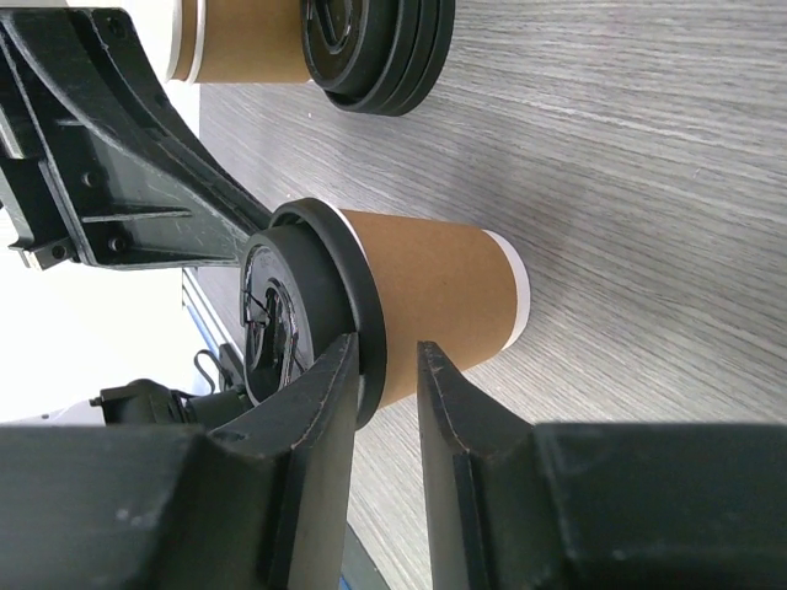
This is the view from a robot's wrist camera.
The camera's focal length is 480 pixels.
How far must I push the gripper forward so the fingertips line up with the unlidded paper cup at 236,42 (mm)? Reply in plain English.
Along where the gripper points, the separation between its tips and the unlidded paper cup at 236,42 is 202 mm.
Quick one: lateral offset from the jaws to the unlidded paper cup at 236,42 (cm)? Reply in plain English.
Measured left/right from the fingertips, the unlidded paper cup at 236,42 sits 8.8 cm to the left.
